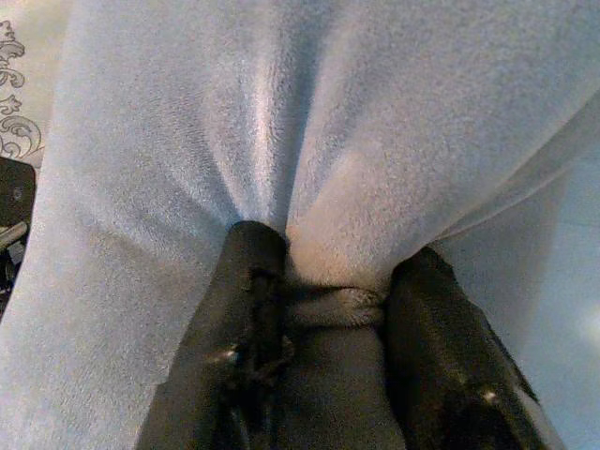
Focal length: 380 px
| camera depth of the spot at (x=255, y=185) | 8cm |
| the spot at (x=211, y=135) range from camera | 8cm |
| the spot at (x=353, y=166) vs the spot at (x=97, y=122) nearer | The spot at (x=353, y=166) |
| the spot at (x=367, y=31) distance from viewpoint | 6cm |
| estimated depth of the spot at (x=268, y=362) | 7cm |
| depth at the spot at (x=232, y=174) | 9cm |
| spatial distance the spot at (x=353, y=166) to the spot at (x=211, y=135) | 3cm |
